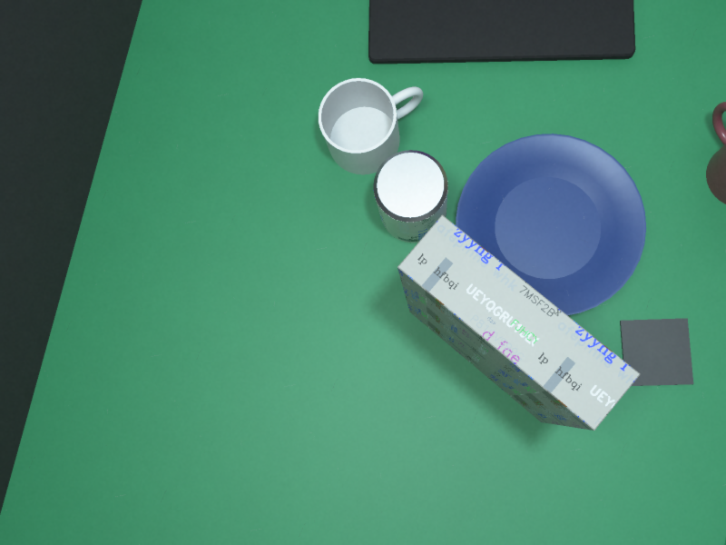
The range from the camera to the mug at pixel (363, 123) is 36.1 inches.
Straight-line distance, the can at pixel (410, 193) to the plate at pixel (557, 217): 7.5 inches.
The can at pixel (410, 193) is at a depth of 31.1 inches.
